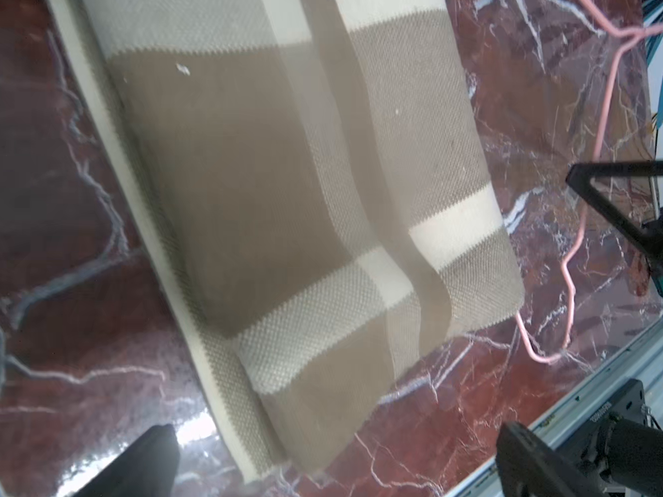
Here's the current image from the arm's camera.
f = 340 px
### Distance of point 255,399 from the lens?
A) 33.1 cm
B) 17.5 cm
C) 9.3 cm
B

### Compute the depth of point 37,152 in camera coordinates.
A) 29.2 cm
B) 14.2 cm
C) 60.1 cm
B

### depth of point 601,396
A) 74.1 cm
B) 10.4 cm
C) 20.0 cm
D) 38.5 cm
D

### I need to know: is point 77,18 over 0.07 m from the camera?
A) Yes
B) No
A

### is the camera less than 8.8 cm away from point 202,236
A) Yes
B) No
B

